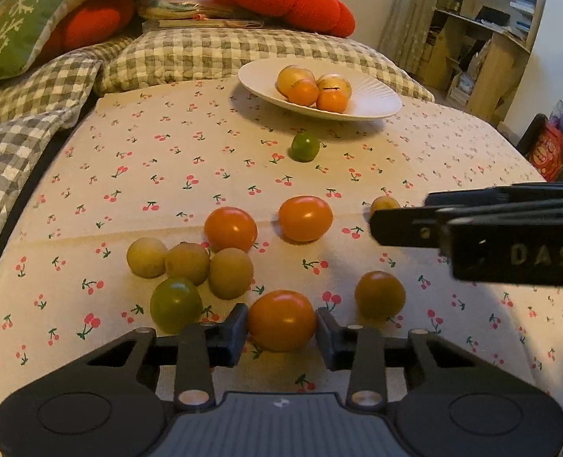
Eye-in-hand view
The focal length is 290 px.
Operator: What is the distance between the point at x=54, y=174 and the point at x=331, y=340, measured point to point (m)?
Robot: 0.304m
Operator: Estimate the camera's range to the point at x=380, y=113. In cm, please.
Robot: 32.2cm
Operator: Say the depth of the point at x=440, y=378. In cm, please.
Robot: 5.9cm
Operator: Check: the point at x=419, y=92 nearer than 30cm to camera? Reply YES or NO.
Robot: NO
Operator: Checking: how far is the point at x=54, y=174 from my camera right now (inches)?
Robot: 9.3in
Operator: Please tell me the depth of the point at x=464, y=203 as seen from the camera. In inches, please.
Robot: 5.7in
